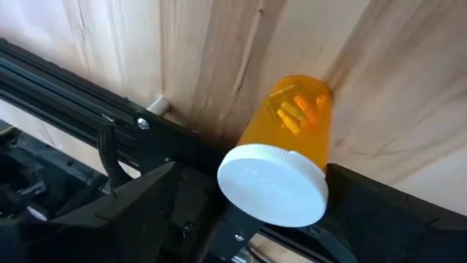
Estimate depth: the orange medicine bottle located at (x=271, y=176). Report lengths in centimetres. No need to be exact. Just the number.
9
